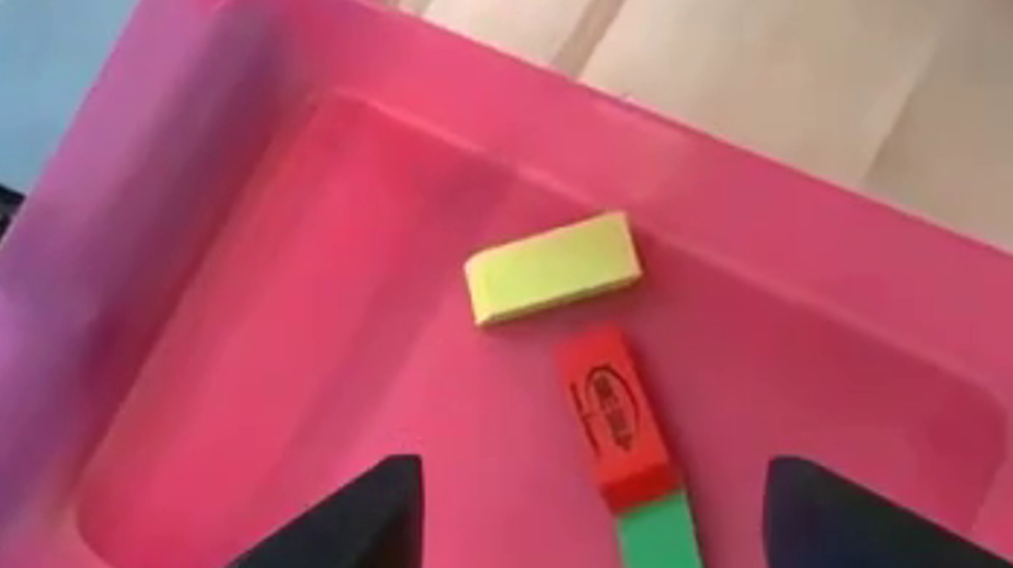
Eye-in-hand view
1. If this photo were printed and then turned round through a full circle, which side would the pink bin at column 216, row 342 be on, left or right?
left
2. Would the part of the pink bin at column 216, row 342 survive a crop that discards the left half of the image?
no
